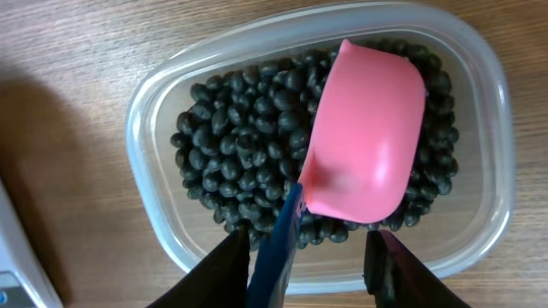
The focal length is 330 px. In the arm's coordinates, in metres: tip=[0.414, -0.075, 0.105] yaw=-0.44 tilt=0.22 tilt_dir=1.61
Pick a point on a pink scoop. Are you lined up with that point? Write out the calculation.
Pink scoop: pixel (355, 172)
Spot straight below the gripper: (320, 200)
Error right in the picture ≈ 0.012 m
Error up in the picture ≈ 0.011 m
Picture right, in the arm's axes = (cos(yaw), sin(yaw)) = (cos(-0.44), sin(-0.44)) = (0.905, -0.426)
Picture up, in the arm's axes = (-sin(yaw), cos(yaw)) = (0.426, 0.905)
Move = error right × picture right + error up × picture up = 0.012 × (0.905, -0.426) + 0.011 × (0.426, 0.905) = (0.016, 0.005) m
Goal = tip + move = (0.414, -0.075) + (0.016, 0.005) = (0.430, -0.070) m
Length of the move = √(0.016² + 0.005²) = 0.017 m
Lined up (within 0.02 m)? 0.017 < 0.02, so yes
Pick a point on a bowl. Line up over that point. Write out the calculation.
Bowl: pixel (462, 50)
Spot straight below the gripper: (320, 200)
Error right in the picture ≈ 0.051 m
Error up in the picture ≈ 0.055 m
Picture right, in the arm's axes = (cos(yaw), sin(yaw)) = (cos(-0.44), sin(-0.44)) = (0.905, -0.426)
Picture up, in the arm's axes = (-sin(yaw), cos(yaw)) = (0.426, 0.905)
Move = error right × picture right + error up × picture up = 0.051 × (0.905, -0.426) + 0.055 × (0.426, 0.905) = (0.070, 0.028) m
Goal = tip + move = (0.414, -0.075) + (0.070, 0.028) = (0.484, -0.047) m
Length of the move = √(0.070² + 0.028²) = 0.075 m
Lined up already (within 0.02 m)? 0.075 ≥ 0.02, so no
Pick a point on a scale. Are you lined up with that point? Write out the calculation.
Scale: pixel (21, 287)
Spot straight below the gripper: (320, 200)
Error right in the picture ≈ -0.240 m
Error up in the picture ≈ -0.127 m
Picture right, in the arm's axes = (cos(yaw), sin(yaw)) = (cos(-0.44), sin(-0.44)) = (0.905, -0.426)
Picture up, in the arm's axes = (-sin(yaw), cos(yaw)) = (0.426, 0.905)
Move = error right × picture right + error up × picture up = -0.240 × (0.905, -0.426) + (-0.127) × (0.426, 0.905) = (-0.271, -0.013) m
Goal = tip + move = (0.414, -0.075) + (-0.271, -0.013) = (0.143, -0.088) m
Length of the move = √((-0.271)² + (-0.013)²) = 0.271 m
Lined up (within 0.02 m)? 0.271 ≥ 0.02, so no
